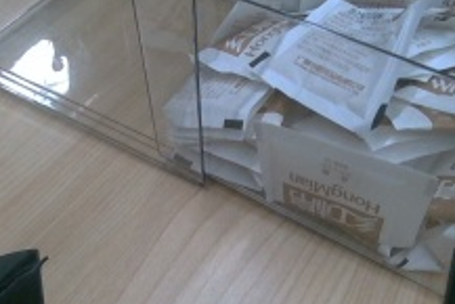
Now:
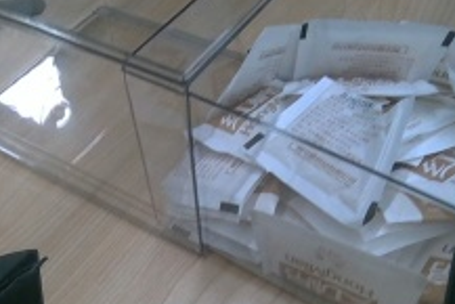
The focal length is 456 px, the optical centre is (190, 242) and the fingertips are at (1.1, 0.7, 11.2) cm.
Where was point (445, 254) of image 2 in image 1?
[453, 172]
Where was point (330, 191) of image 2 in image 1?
[337, 101]
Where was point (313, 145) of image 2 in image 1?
[320, 58]
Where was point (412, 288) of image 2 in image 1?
[420, 197]
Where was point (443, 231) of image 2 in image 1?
[453, 146]
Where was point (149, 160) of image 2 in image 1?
[153, 87]
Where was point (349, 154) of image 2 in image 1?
[356, 64]
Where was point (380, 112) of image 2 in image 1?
[390, 19]
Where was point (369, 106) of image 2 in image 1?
[379, 17]
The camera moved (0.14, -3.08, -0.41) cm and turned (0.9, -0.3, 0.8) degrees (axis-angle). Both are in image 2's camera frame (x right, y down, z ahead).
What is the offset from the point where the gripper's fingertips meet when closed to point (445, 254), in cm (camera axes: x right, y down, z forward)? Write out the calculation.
Match in image 1: (453, 172)
Lens distortion: small
With the camera's turn undone = (453, 172) rotated by (-0.9, 0.3, -0.8) degrees = (455, 175)
Parallax in y = 175 − 254 = -79 px
Pixels from centre = 175 − 242 = -67 px
Depth = (focal length × move down − pixels from centre × move ahead) ÷ parallax = (456 × (-3.08) − (-67) × (-0.41)) ÷ (-79) = (-1404.48 − 27.47) ÷ (-79) = -1431.95 ÷ (-79) = 18.1 cm
Right of the camera = (x − centre x) × depth ÷ focal length = (445 − 190) × 18.1 ÷ 456 = 10.1 cm
Down from the camera = (y − centre y) × depth ÷ focal length = (254 − 242) × 18.1 ÷ 456 = 0.5 cm
From the fingertips = (right, down, depth) − fingertips = (10.1, 0.5, 18.1) − (1.1, 0.7, 11.2) = (9.0, -0.2, 6.9) cm
If I closed now, would that point be between the fingertips? no
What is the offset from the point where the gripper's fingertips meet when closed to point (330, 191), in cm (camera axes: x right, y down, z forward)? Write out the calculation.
Match in image 1: (337, 101)
Lens distortion: small
With the camera's turn undone = (337, 101) rotated by (-0.9, 0.3, -0.8) degrees = (337, 107)
Parallax in y = 107 − 191 = -84 px
Pixels from centre = 107 − 242 = -135 px
Depth = (focal length × move down − pixels from centre × move ahead) ÷ parallax = (456 × (-3.08) − (-135) × (-0.41)) ÷ (-84) = (-1404.48 − 55.35) ÷ (-84) = -1459.83 ÷ (-84) = 17.4 cm
Right of the camera = (x − centre x) × depth ÷ focal length = (330 − 190) × 17.4 ÷ 456 = 5.3 cm
Down from the camera = (y − centre y) × depth ÷ focal length = (191 − 242) × 17.4 ÷ 456 = -1.9 cm
From the fingertips = (right, down, depth) − fingertips = (5.3, -1.9, 17.4) − (1.1, 0.7, 11.2) = (4.2, -2.6, 6.2) cm
If I closed now, would that point be between the fingertips? no
